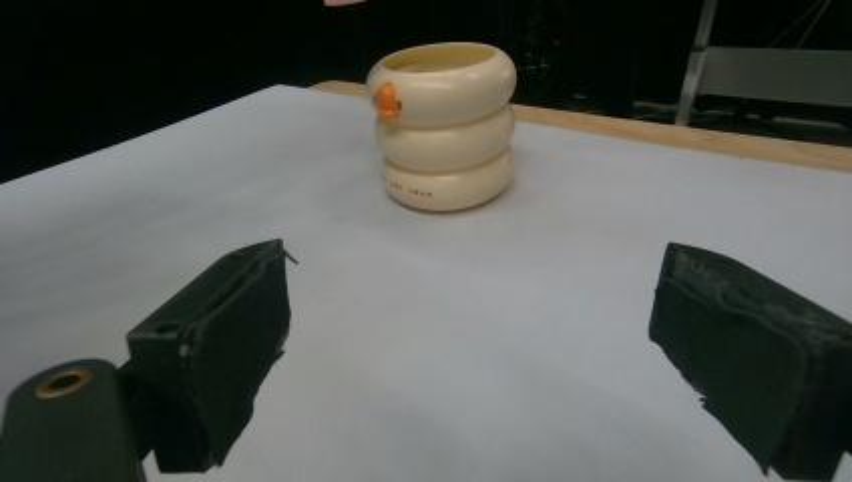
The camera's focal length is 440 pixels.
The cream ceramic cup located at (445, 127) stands 3.8 inches high.
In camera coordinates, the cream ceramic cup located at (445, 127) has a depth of 11.0 inches.
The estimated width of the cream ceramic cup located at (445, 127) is 3.7 inches.
